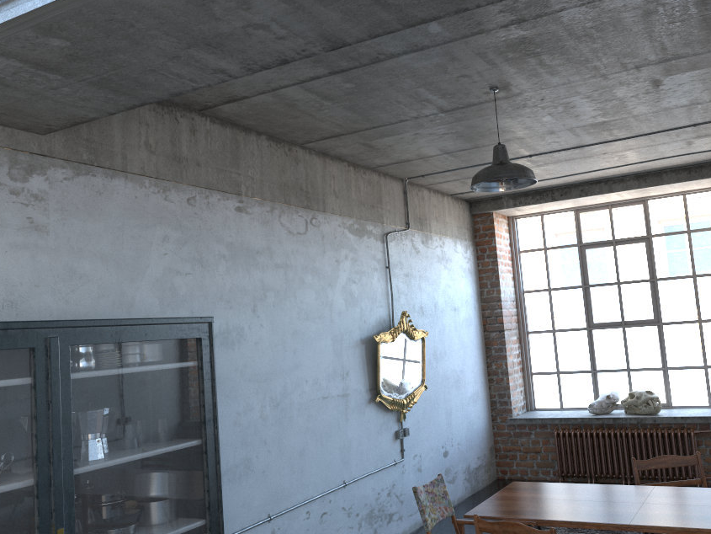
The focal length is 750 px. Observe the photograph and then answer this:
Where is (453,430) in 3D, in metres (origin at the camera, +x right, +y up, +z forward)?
(1.21, -2.02, 9.27)

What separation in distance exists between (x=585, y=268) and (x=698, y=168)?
7.02 feet

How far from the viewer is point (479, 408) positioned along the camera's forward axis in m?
10.1

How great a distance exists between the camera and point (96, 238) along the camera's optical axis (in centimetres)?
466

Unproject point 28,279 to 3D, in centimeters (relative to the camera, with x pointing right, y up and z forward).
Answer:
(-185, -7, 421)

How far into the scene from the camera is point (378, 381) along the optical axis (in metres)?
7.53

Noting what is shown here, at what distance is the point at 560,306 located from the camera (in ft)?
35.6

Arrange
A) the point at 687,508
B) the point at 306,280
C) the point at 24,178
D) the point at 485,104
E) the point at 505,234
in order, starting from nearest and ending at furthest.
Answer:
the point at 24,178 → the point at 687,508 → the point at 485,104 → the point at 306,280 → the point at 505,234

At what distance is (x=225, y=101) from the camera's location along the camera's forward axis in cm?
549

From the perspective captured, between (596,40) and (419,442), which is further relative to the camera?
(419,442)

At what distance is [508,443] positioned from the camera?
10.3m

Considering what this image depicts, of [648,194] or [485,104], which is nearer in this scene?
[485,104]

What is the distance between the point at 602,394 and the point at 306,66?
23.0 ft

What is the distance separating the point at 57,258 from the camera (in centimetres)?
439

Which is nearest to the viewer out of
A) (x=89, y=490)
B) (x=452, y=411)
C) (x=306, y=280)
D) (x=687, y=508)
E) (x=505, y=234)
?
(x=89, y=490)

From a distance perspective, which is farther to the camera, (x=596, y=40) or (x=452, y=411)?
(x=452, y=411)

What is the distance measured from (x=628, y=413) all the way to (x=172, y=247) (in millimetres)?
6916

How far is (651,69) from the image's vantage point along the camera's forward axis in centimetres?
549

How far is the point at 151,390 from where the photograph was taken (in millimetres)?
4177

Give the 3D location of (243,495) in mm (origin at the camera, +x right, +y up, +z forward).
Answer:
(-842, -1717, 5646)

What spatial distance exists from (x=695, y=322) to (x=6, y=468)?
8964 millimetres

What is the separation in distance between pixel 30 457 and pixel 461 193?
739cm

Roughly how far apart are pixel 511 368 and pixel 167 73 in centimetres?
796
